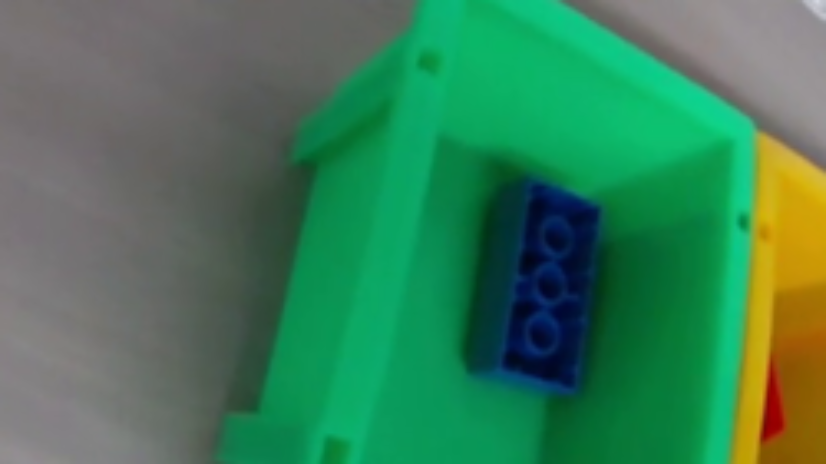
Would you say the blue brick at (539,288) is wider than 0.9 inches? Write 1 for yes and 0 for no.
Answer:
1
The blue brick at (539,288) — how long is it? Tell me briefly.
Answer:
2.5 inches, roughly.
